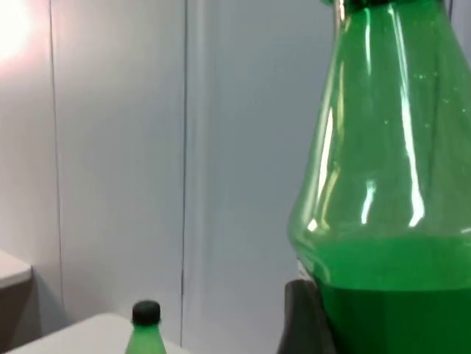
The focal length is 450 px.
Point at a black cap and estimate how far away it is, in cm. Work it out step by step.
Pixel: (146, 311)
Opposite edges: (132, 313), (160, 313)
Size in the image = 160 − 132 = 28 px
Real size ≈ 2.8 cm
Distance from the camera = focal length × real size ÷ size in the image = 450 × 2.8 ÷ 28 = 45.0 cm
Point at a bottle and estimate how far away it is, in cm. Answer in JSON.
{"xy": [146, 341], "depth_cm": 46.4}
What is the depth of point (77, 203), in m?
0.985
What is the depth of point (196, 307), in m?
0.790
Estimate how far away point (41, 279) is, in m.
1.137
